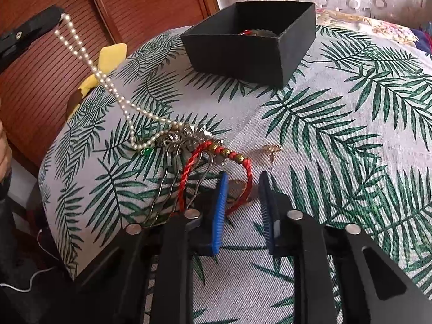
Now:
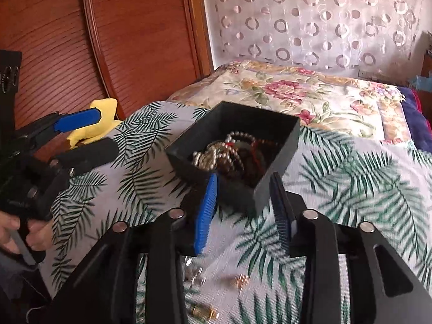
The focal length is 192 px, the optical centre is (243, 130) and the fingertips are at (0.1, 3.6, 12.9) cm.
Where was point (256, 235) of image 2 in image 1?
[284, 104]
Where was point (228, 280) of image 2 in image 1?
[257, 153]
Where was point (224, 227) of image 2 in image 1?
[247, 99]
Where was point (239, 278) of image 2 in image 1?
[270, 147]
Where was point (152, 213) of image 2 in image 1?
[167, 105]
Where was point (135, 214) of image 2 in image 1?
[148, 111]
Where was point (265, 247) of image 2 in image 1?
[296, 114]
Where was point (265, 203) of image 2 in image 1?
[290, 74]
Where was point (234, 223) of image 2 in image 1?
[258, 95]
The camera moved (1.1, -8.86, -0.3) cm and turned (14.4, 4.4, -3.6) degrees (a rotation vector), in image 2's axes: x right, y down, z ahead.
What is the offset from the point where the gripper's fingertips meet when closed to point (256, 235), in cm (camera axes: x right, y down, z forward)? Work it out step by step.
Match in image 1: (284, 104)
Lens distortion: too large to triangulate
Depth by eye ≈ 17.8 cm
Right of the camera ≈ 1.3 cm
Down from the camera ≈ 10.9 cm
Offset = (right, down, depth) - fingertips = (1.3, 10.9, 17.8) - (0.1, 3.6, 12.9) = (1.2, 7.3, 4.9) cm
Is that point where the fingertips would close? no
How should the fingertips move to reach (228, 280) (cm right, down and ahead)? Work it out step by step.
Match in image 1: (257, 153)
Lens distortion: too large to triangulate
Depth by eye ≈ 14.0 cm
Right of the camera ≈ -1.4 cm
Down from the camera ≈ 14.2 cm
Offset = (right, down, depth) - fingertips = (-1.4, 14.2, 14.0) - (0.1, 3.6, 12.9) = (-1.5, 10.6, 1.1) cm
Is that point where the fingertips would close? no
